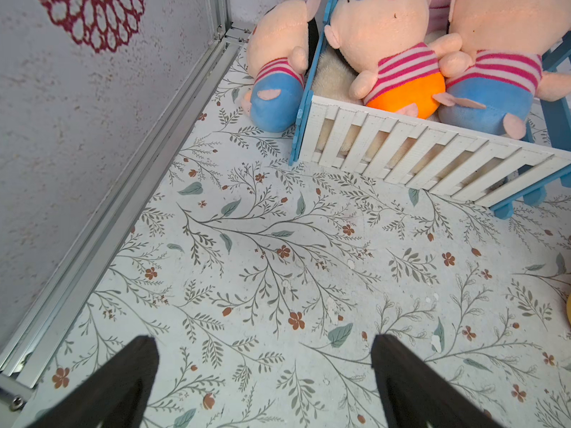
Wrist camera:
Question: I want to know how far the surface at 537,171 is from the camera. Answer in inches. Roughly is fine. Write numbers in words.
Answer: Eleven inches

Question: How much more distant than the surface at 129,395 is the surface at 453,32, in inches? Roughly is fine. Write numbers in words.
Answer: Nine inches

Question: What's the depth to the surface at 28,176, in inches? Roughly is fine. Write numbers in words.
Answer: Ten inches

Question: Checking: how far is the surface at 296,110 from the surface at 28,176, in inches? Roughly is fine. Write numbers in words.
Answer: Twelve inches

Question: Along the viewing direction, how far away is the surface at 296,110, in inches? Roughly is fine. Write numbers in words.
Answer: Thirteen inches

